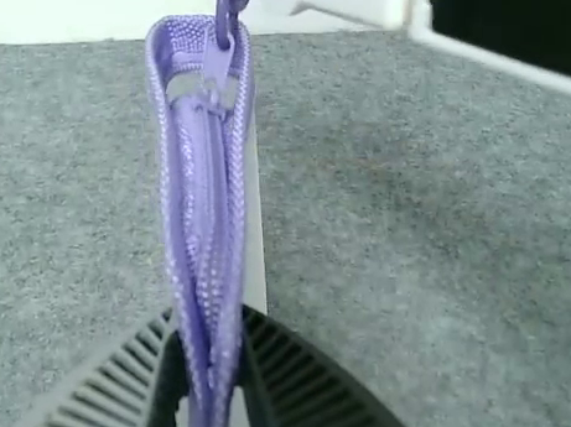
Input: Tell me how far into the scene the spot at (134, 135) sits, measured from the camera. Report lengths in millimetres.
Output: About 412 millimetres.
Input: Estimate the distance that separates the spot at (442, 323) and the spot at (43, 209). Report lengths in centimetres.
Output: About 26.7 centimetres.
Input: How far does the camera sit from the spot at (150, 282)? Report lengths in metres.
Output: About 0.339 metres.
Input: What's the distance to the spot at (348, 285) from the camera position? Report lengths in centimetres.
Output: About 36.2 centimetres.
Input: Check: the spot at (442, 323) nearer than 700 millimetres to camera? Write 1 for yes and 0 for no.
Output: 1
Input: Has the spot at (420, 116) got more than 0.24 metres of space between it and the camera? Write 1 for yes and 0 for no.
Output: 1
